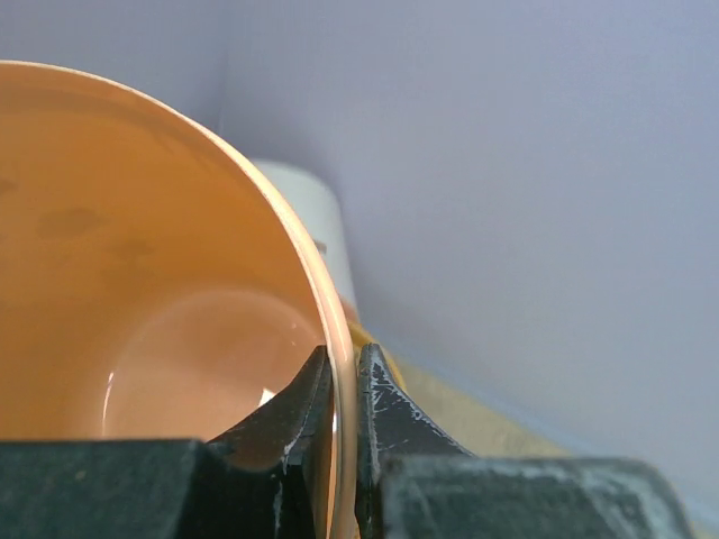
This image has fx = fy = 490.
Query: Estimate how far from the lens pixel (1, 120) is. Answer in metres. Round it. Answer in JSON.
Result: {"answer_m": 0.16}
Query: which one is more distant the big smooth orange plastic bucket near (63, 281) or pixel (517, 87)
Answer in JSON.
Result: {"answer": "pixel (517, 87)"}
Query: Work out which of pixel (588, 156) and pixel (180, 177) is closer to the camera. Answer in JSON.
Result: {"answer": "pixel (180, 177)"}
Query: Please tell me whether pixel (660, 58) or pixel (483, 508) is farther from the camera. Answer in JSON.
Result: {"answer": "pixel (660, 58)"}
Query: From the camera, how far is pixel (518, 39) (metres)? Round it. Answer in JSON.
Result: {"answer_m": 0.42}
